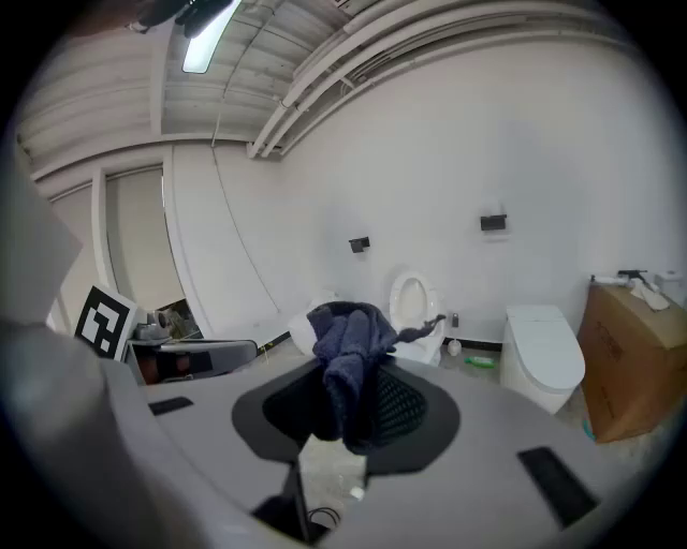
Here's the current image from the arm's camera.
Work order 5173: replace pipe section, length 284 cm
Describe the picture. A fisheye view from a gripper holding a dark blue cloth in a white-walled room with toilets, a cardboard box and exposed ceiling pipes.
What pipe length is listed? 284 cm
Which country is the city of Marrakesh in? Marrakesh is in Morocco.
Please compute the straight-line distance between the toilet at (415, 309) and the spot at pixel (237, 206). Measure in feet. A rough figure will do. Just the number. 7
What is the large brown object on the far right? A cardboard box
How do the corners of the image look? Dark, with a fisheye vignette
